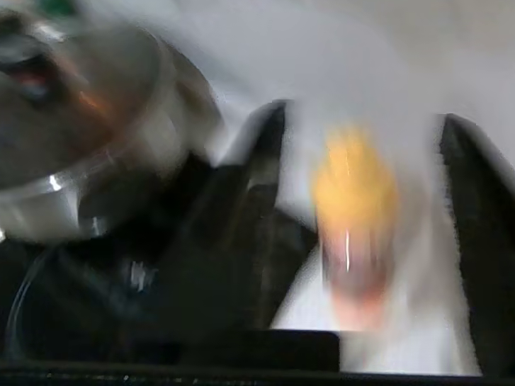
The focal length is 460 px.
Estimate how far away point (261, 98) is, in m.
0.51
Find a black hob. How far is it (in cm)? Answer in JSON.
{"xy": [117, 298], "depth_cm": 45.1}
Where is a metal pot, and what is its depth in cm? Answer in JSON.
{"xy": [51, 144], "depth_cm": 43.8}
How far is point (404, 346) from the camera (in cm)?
41.8
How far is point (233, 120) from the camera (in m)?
0.56
